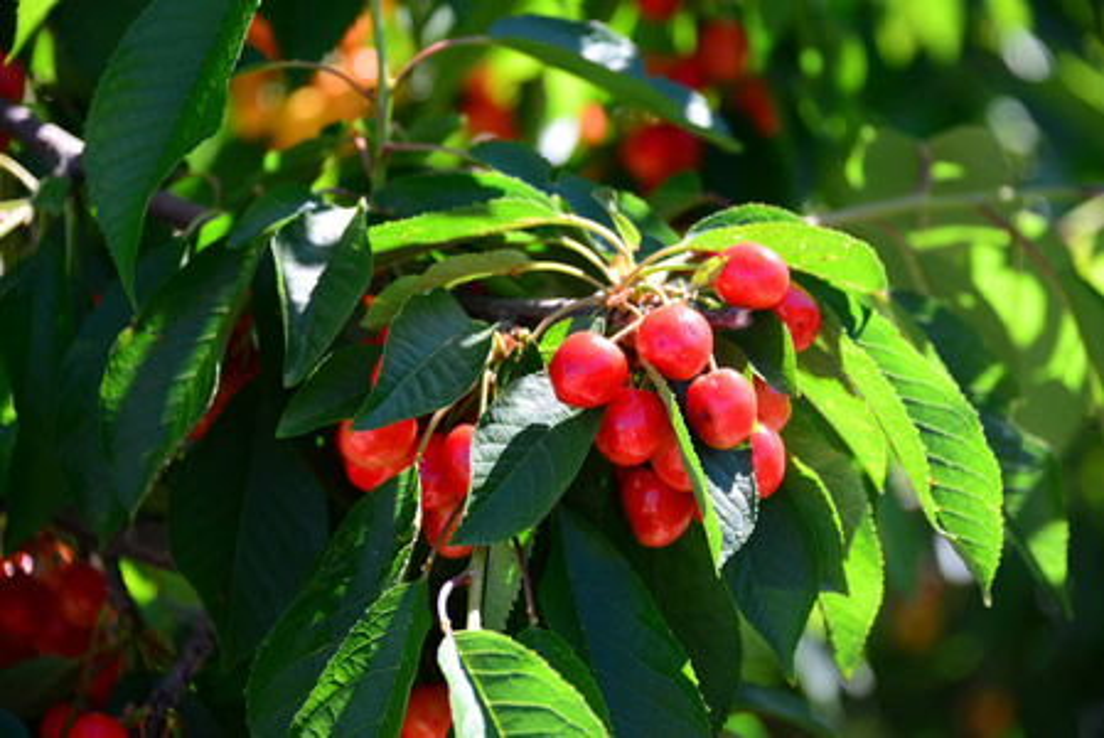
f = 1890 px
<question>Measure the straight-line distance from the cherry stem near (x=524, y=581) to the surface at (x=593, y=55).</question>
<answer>22.6 cm</answer>
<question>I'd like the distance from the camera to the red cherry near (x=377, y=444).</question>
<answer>50.6 cm</answer>
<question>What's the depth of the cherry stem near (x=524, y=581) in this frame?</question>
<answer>48.7 cm</answer>
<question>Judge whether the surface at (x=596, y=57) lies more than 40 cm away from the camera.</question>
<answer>yes</answer>
